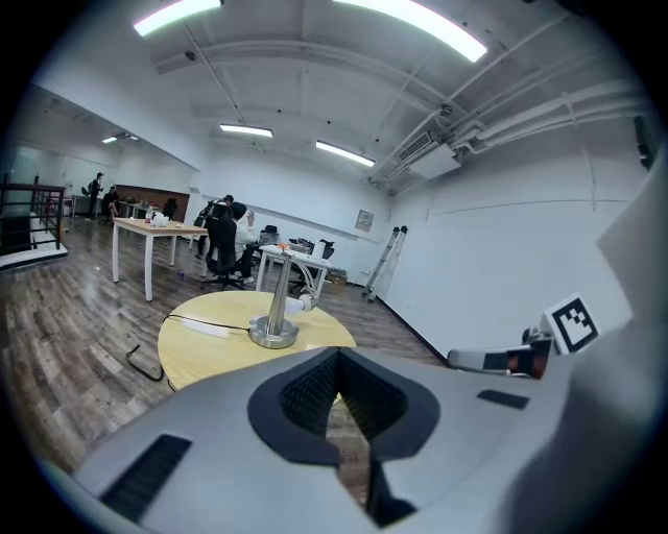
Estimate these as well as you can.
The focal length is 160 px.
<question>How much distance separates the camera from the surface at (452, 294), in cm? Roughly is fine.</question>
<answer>194 centimetres</answer>
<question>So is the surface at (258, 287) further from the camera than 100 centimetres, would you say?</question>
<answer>Yes</answer>
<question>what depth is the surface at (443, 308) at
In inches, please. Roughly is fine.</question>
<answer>80 inches</answer>
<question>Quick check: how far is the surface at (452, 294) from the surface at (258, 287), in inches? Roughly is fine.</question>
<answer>104 inches</answer>
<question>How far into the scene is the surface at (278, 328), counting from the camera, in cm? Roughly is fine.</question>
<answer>42 centimetres</answer>
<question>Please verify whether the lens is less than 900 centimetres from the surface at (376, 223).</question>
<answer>Yes</answer>
